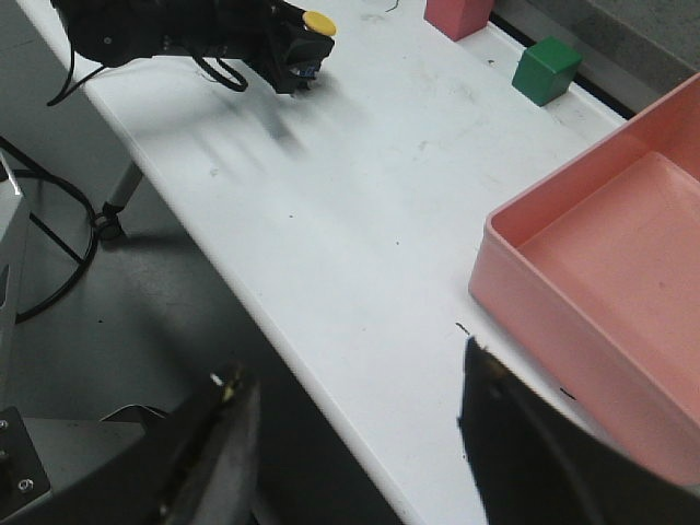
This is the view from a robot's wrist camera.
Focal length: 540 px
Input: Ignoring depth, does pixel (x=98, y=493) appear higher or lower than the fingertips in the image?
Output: lower
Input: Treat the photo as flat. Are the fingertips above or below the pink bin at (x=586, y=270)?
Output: below
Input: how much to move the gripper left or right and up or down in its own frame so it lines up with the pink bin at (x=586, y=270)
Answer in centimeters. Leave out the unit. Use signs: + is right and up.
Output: [+21.6, -12.3]
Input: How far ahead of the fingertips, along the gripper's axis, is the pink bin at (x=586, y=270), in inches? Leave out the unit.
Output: 14.4
